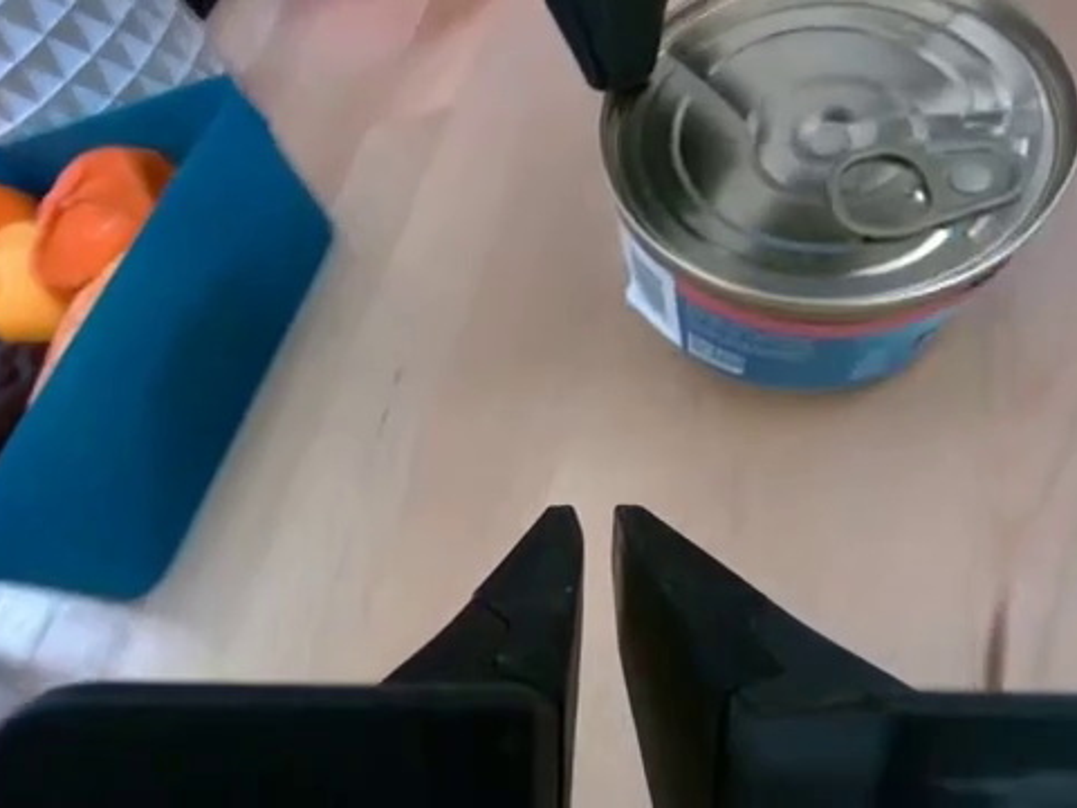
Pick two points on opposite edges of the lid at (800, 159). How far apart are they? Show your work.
Real span ≈ 8.4 cm
Edges: (606, 159), (1075, 159)
Span in the image = 1075 − 606 = 469 px
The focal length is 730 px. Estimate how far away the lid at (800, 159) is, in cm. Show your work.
Distance = focal length × real span / span in the image = 730 × 8.4 / 469 = 13.1 cm
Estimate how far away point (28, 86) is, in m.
0.329
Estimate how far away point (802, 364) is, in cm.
15.2
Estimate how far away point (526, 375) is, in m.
0.223
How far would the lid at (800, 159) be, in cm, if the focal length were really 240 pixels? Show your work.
Distance = focal length × real span / span in the image = 240 × 8.4 / 469 = 4.3 cm
